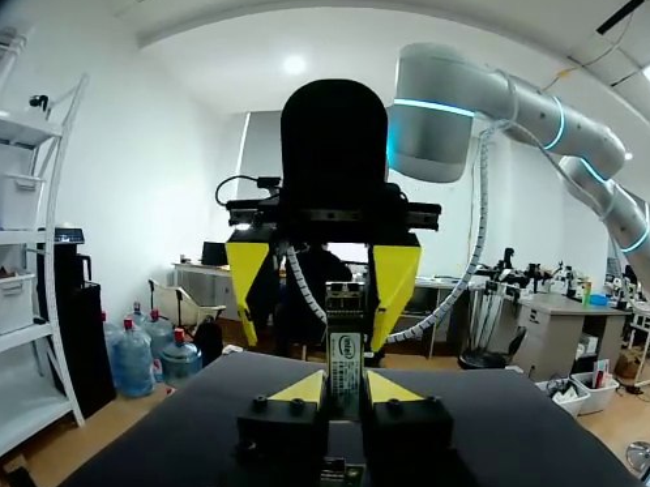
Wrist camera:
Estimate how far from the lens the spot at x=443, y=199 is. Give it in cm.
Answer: I'd estimate 275.7 cm.
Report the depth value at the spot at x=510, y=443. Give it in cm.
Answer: 24.2 cm or so.
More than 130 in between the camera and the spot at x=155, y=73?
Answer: no
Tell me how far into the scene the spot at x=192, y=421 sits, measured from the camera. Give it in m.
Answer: Looks like 0.292 m.
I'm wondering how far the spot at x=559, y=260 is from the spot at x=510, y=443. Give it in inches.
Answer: My estimate is 127.3 in.
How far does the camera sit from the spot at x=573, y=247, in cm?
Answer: It's 219.3 cm away.
